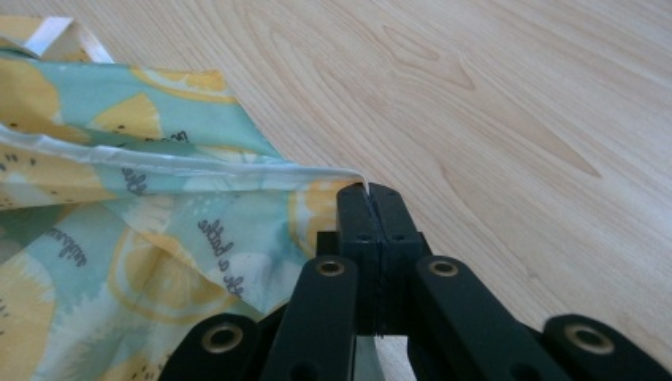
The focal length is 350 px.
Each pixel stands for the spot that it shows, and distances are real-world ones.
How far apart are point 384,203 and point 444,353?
4.5cm

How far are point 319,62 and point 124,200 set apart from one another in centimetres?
11.1

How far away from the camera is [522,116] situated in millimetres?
170

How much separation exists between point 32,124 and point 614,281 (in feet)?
0.77

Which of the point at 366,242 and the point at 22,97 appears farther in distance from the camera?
the point at 22,97

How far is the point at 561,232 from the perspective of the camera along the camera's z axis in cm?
14.6

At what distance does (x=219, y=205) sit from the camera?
123mm

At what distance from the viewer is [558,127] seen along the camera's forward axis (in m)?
0.17

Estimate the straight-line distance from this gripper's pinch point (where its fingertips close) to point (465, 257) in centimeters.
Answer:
5.5

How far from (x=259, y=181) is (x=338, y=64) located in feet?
0.28

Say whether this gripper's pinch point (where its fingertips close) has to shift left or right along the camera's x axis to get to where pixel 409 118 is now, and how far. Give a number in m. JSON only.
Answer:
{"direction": "right", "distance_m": 0.027}

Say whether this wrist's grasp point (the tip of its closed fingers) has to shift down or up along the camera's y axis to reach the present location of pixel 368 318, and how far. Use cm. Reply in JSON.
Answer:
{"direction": "down", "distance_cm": 2.2}

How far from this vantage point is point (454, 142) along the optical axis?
0.16 m

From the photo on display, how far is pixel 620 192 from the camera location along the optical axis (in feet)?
0.51

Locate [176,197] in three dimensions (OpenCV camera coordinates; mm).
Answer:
(-56, 2, 122)

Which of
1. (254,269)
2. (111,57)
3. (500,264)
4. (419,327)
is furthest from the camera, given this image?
(111,57)

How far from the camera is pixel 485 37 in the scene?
190 mm

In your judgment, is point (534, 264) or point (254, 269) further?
point (534, 264)

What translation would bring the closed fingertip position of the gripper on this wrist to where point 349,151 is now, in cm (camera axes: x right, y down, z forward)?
(-0.2, -2.6, 4.5)

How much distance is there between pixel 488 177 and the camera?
0.15 m

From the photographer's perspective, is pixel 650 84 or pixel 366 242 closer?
pixel 366 242

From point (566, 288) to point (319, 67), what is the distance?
0.15m

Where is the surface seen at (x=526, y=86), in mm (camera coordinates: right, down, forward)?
(100, -54, 177)

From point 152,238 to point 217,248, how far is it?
0.02 m

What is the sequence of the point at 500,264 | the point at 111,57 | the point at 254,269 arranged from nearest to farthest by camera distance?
1. the point at 254,269
2. the point at 500,264
3. the point at 111,57

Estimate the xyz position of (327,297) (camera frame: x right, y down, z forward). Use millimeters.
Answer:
(-1, 20, 63)

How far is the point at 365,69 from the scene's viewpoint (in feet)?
0.58
